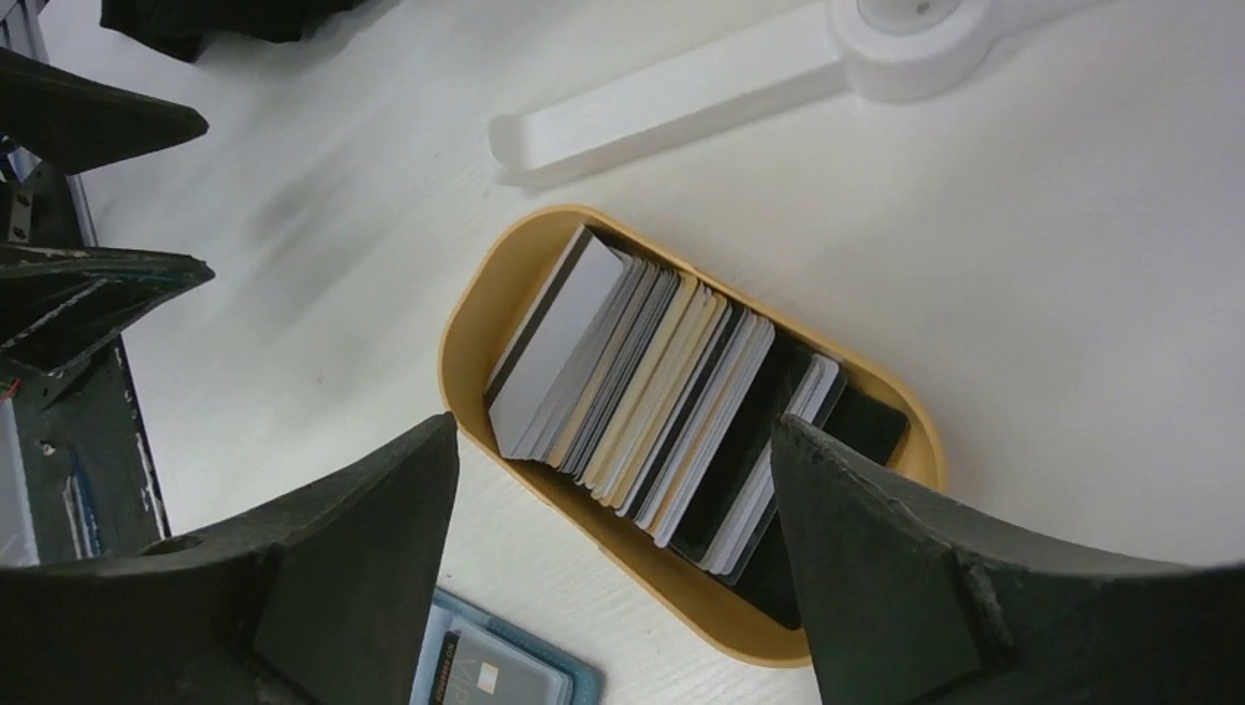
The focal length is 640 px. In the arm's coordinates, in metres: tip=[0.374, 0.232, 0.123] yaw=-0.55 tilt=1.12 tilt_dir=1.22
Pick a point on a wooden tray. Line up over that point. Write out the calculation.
Wooden tray: at (733, 624)
Going straight down, the gripper lands at: (699, 443)
Gap right in the image ≈ 0.008 m
Gap up in the image ≈ -0.059 m
Image right, in the arm's axes = (cos(yaw), sin(yaw)) = (cos(-0.55), sin(-0.55)) = (0.853, -0.523)
Image up, in the arm's axes = (-sin(yaw), cos(yaw)) = (0.523, 0.853)
Move = gap right × image right + gap up × image up = 0.008 × (0.853, -0.523) + (-0.059) × (0.523, 0.853) = (-0.024, -0.055) m
Goal = tip + move = (0.374, 0.232) + (-0.024, -0.055) = (0.350, 0.177) m
Distance to move = √((-0.024)² + (-0.055)²) = 0.060 m
Lined up before the move (within 0.02 m)? 0.060 ≥ 0.02, so no
